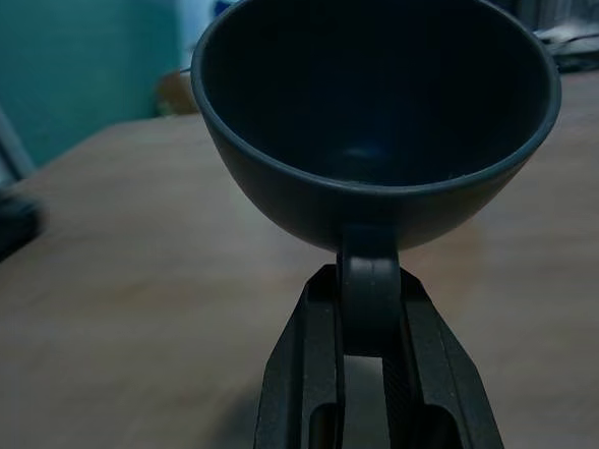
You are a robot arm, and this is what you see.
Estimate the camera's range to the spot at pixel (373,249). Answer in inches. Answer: Approximately 3.3in.
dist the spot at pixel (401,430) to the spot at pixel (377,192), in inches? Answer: Just about 1.7in.
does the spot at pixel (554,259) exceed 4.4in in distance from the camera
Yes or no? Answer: yes
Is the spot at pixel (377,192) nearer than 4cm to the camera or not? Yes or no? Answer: no
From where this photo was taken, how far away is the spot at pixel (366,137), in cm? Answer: Roughly 16.9cm from the viewpoint.
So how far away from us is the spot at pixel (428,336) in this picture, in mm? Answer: Roughly 76mm from the viewpoint.
